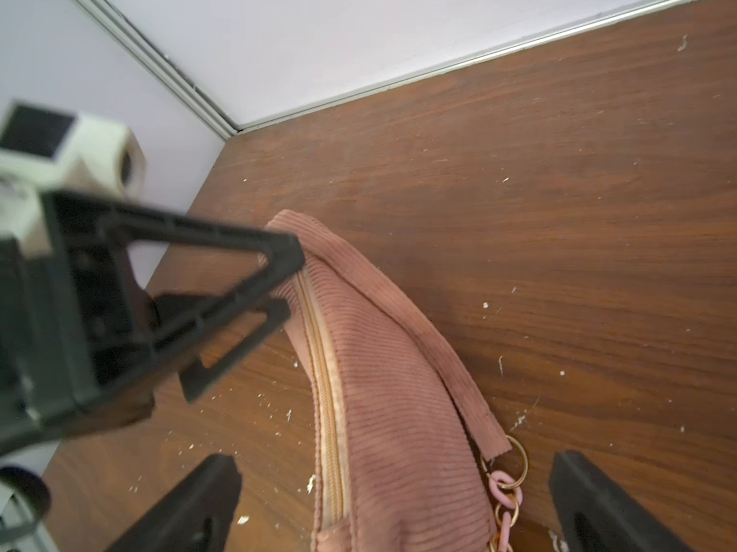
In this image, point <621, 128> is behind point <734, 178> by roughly 73 millimetres.
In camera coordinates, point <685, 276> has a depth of 219 millimetres.
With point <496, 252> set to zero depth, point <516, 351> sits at -55 millimetres.
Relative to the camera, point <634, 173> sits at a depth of 275 millimetres.
